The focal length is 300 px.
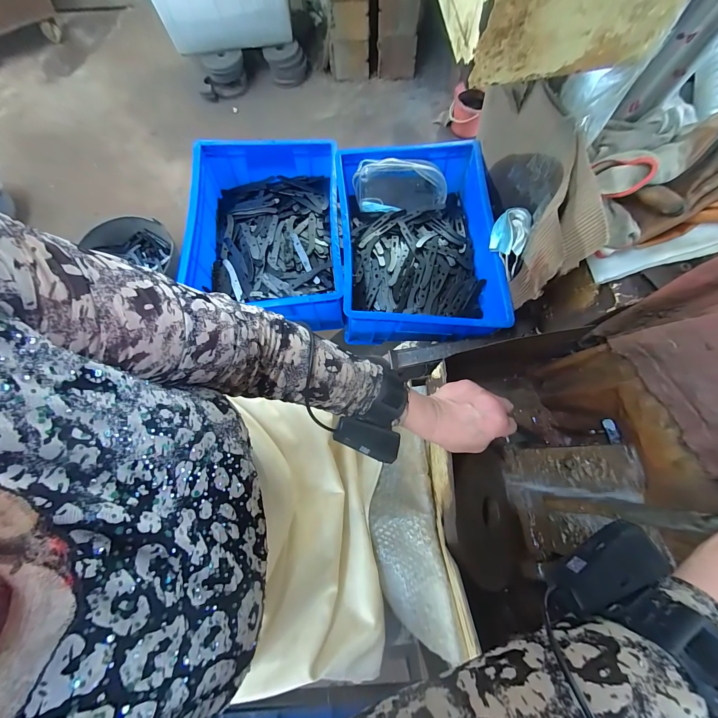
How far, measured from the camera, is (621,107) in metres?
0.41

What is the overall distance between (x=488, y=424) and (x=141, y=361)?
34.2 cm

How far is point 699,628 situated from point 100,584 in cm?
33.1

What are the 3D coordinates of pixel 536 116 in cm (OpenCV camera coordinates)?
(26.5, -36.2, 45.4)

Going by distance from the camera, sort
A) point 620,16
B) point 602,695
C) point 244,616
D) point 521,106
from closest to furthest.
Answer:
point 602,695 < point 244,616 < point 620,16 < point 521,106

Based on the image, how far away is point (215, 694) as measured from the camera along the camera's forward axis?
18.0 centimetres

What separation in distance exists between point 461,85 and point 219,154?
1479 mm

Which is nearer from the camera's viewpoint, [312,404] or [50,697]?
[50,697]

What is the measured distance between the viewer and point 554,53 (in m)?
0.30

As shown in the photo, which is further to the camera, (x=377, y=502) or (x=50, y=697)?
(x=377, y=502)

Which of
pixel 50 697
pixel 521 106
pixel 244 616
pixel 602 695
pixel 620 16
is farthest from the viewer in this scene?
pixel 521 106

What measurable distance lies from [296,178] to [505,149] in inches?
17.59

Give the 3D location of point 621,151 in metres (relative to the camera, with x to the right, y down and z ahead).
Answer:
(0.345, -0.273, 0.400)

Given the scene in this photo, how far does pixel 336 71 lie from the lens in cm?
175.9

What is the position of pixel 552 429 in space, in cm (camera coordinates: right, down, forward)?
(37.3, 13.5, 58.5)

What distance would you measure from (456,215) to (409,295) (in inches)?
9.83

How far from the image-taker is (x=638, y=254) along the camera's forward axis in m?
0.40

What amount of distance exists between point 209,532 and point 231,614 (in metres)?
0.05

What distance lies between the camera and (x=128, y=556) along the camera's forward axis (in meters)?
0.17

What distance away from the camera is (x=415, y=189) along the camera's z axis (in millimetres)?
691

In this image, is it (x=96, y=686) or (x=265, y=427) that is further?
(x=265, y=427)

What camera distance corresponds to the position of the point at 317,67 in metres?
1.77

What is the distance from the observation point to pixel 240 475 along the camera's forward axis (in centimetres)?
23.1
